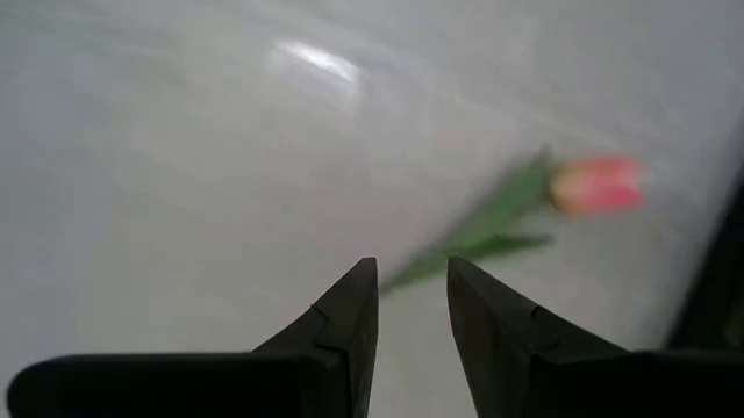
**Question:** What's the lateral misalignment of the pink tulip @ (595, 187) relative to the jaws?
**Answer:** right 11.4 centimetres

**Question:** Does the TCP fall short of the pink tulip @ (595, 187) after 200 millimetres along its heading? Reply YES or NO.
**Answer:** NO

